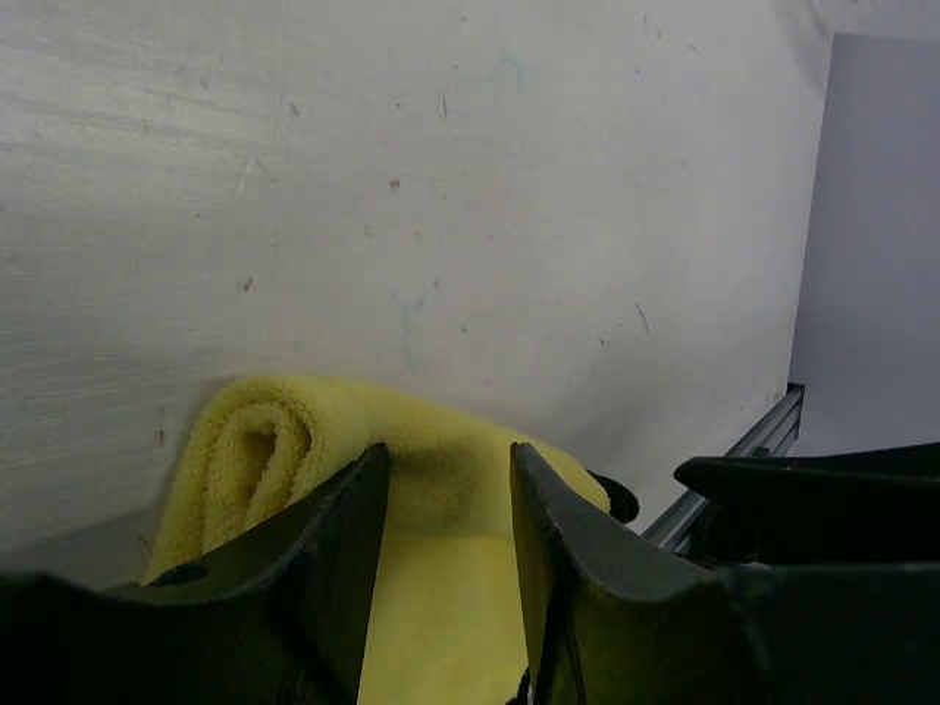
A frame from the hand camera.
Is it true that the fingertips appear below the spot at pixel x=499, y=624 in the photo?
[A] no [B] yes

[A]

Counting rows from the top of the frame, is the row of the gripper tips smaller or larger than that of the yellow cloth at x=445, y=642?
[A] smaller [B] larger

[A]

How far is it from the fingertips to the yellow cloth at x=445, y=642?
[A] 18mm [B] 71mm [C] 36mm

[B]

